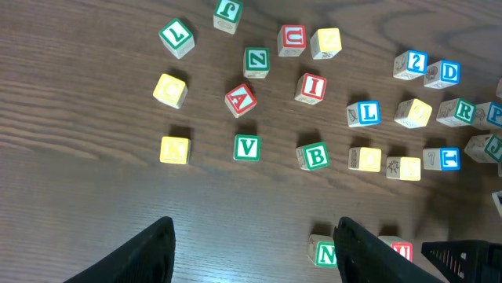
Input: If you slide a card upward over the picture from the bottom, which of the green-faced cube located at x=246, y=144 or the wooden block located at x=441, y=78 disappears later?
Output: the wooden block
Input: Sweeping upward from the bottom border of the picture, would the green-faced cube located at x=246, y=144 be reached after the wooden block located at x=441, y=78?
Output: no
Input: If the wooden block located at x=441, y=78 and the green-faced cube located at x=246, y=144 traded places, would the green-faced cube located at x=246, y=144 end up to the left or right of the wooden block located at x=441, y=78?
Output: right
